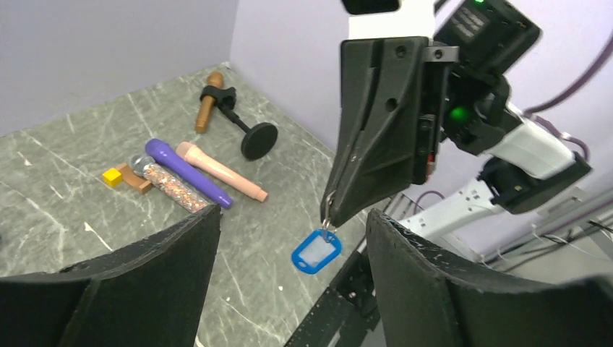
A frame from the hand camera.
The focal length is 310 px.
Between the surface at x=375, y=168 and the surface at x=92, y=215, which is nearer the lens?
surface at x=375, y=168
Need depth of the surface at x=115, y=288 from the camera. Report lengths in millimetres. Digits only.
67
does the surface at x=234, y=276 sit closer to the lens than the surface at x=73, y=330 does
No
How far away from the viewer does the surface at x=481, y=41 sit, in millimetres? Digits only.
243
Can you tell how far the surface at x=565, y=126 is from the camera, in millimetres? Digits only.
635
